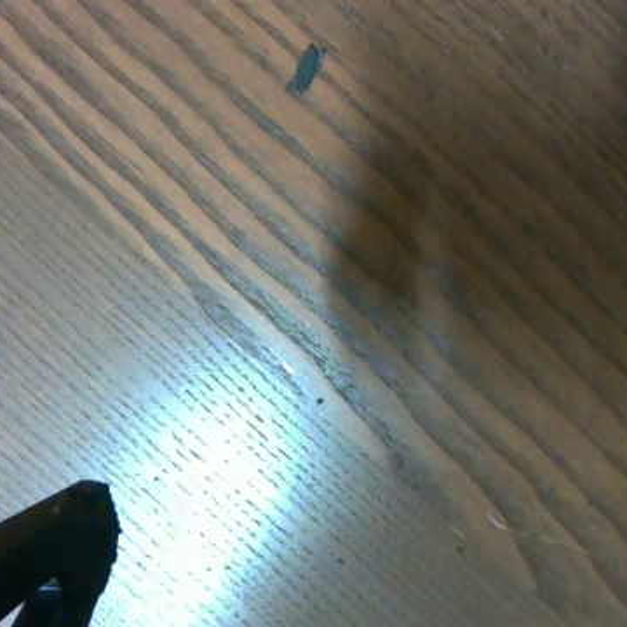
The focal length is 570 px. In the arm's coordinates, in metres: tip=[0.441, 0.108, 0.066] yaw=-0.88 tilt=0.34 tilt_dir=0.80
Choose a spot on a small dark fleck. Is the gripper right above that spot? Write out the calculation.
Small dark fleck: pixel (309, 67)
Where the gripper would land: (379, 392)
Error right in the image ≈ -0.021 m
Error up in the image ≈ 0.097 m
Image right, in the arm's axes = (cos(yaw), sin(yaw)) = (cos(-0.88), sin(-0.88)) = (0.637, -0.771)
Image up, in the arm's axes = (-sin(yaw), cos(yaw)) = (0.771, 0.637)
Move = error right · image right + error up · image up = -0.021 · (0.637, -0.771) + 0.097 · (0.771, 0.637) = (0.061, 0.078) m
Target = tip + move = (0.441, 0.108) + (0.061, 0.078) = (0.502, 0.186) m
Length of the move = √(0.061² + 0.078²) = 0.099 m
Lined up (within 0.02 m)? 0.099 ≥ 0.02, so no
